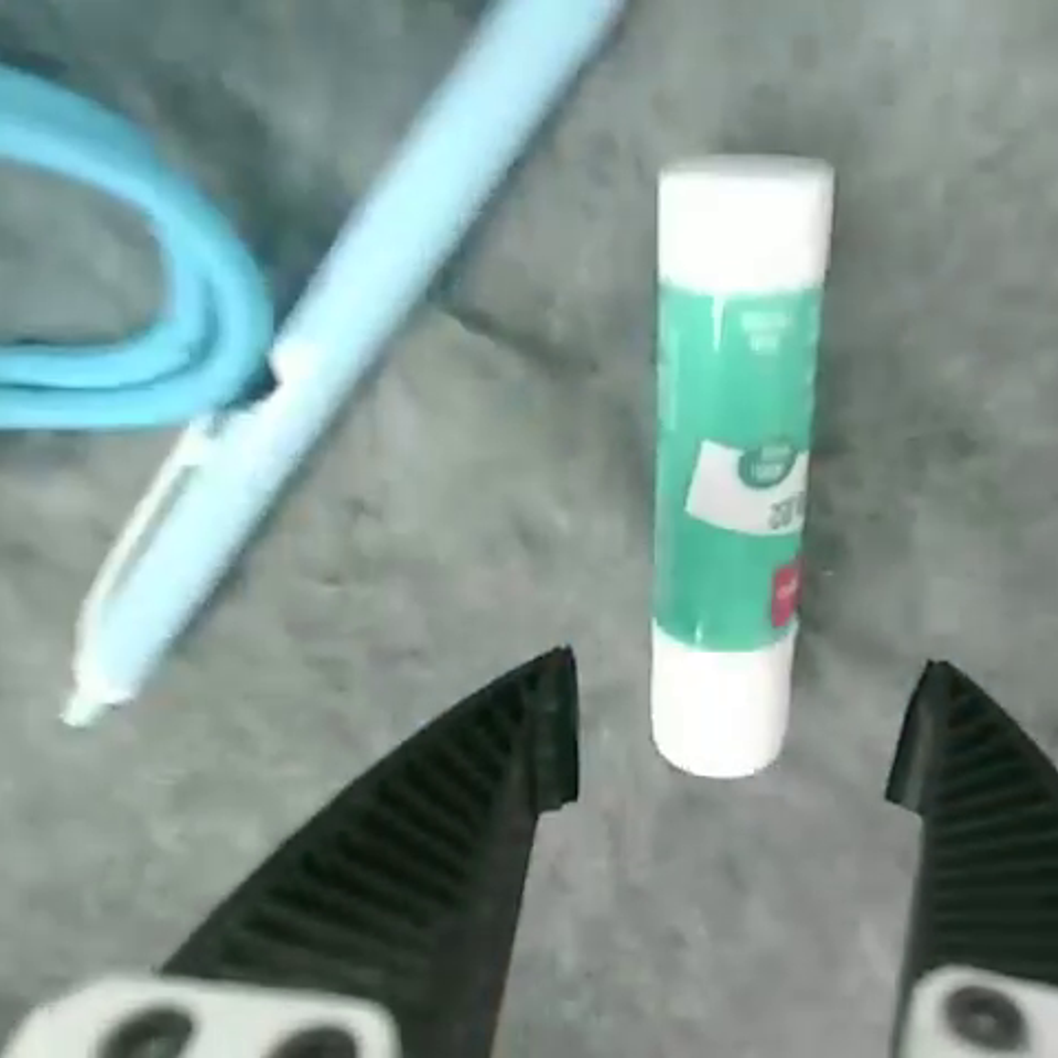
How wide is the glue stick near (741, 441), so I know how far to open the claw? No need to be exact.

around 0.02 meters

